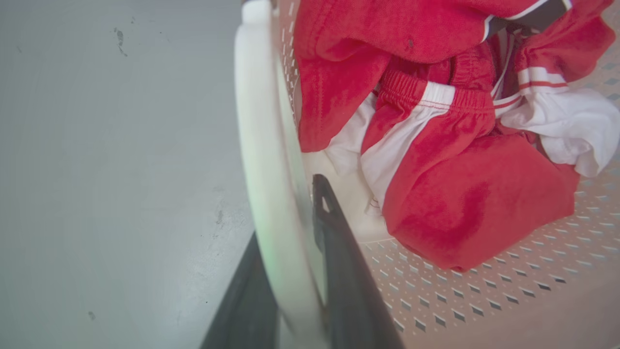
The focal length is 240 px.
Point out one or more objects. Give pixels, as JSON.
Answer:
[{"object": "white handle", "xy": [261, 146]}]

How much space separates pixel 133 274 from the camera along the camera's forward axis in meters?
0.342

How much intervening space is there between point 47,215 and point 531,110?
61.7 cm

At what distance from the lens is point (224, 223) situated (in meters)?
0.344

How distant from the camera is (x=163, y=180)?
0.341 meters

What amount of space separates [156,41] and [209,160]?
189 mm

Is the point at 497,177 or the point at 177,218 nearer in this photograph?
the point at 497,177

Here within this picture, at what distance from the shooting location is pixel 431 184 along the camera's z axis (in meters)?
0.211

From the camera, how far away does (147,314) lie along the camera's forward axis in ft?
1.131

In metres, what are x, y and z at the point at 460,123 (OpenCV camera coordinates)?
(0.138, -0.039, 0.212)

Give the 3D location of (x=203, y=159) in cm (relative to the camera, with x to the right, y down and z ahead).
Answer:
(-15.1, -1.0, 34.1)

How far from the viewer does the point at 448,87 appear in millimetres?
202

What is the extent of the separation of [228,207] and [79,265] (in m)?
0.246

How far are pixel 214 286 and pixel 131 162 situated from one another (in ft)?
0.717

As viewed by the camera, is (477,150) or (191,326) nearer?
(477,150)

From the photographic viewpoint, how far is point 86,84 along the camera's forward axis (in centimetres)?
33.2

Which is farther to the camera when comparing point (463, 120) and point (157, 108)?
point (157, 108)

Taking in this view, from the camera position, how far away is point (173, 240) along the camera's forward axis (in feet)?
1.125
